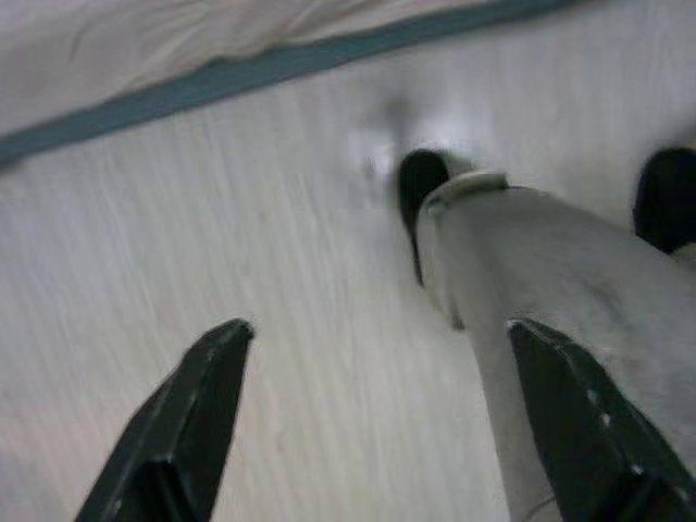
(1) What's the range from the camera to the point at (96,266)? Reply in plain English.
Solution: I'd say 0.697 m.
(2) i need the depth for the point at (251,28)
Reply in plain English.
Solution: Roughly 0.307 m.
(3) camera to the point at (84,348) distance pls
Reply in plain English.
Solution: Depth: 0.738 m.
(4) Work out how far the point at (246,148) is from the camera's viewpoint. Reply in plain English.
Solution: Maybe 0.623 m.
